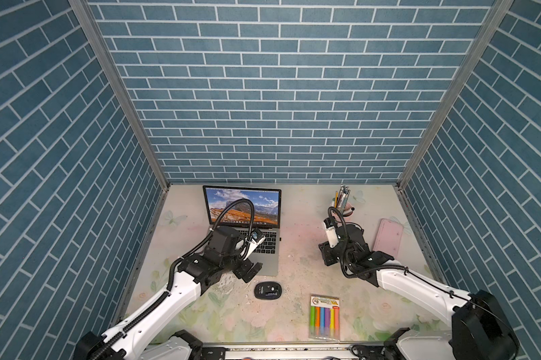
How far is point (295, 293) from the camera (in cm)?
89.2
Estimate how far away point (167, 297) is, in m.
0.488
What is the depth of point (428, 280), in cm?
52.0
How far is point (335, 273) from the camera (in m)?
0.941
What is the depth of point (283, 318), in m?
0.839
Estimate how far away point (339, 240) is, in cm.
68.5
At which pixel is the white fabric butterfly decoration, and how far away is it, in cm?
(170, 219), 109.9 cm
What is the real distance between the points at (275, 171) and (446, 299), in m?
0.888
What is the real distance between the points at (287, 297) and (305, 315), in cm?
8.9
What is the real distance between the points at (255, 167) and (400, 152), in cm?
67.6
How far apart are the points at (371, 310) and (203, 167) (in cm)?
93.5
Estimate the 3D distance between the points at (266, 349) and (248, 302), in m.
0.157
